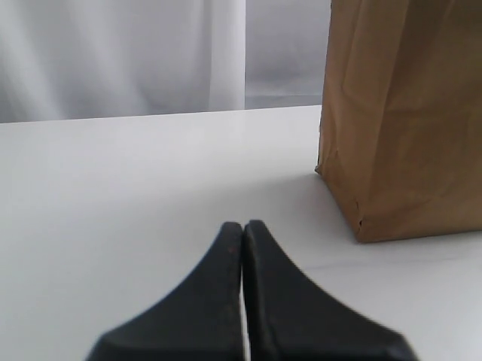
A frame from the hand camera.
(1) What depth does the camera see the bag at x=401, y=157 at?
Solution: About 12.4 inches
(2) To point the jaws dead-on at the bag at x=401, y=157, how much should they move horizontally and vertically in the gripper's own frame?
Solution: Right 5.3 inches, then down 1.3 inches
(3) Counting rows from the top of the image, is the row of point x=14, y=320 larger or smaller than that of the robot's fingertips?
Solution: Larger
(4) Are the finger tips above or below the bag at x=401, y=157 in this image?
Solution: Below
